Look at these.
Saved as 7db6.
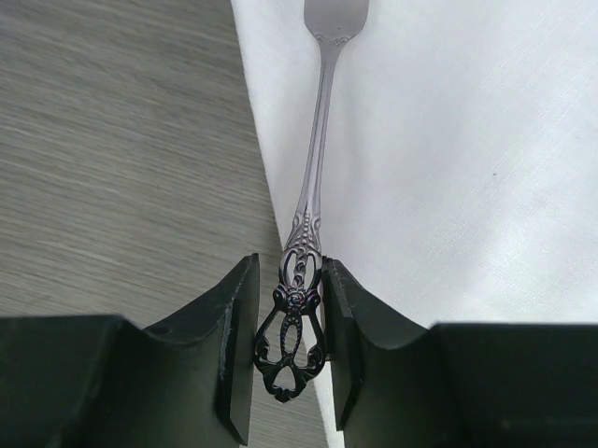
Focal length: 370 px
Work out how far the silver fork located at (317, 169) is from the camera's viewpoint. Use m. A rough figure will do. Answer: roughly 0.14m
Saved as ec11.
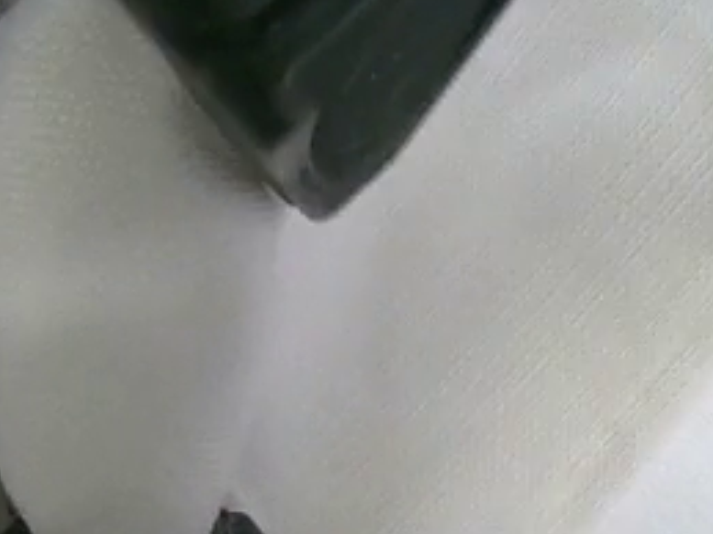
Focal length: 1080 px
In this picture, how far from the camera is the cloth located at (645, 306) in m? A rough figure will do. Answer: roughly 0.18m
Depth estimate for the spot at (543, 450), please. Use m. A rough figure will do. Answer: roughly 0.17m
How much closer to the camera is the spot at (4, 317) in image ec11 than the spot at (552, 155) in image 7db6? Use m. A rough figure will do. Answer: 0.05m
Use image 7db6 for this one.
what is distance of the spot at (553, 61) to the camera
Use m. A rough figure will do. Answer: roughly 0.16m
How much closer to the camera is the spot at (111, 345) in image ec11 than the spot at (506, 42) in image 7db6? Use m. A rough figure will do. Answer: 0.05m
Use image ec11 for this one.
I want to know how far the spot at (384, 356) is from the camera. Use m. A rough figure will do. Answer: roughly 0.16m
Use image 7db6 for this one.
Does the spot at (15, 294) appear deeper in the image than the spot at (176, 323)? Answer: yes
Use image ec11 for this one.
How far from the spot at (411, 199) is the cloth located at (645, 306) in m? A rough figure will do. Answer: roughly 0.04m
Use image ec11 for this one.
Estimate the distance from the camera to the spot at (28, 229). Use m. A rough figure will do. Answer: roughly 0.11m
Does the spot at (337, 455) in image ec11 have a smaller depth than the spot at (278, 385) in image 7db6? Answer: no
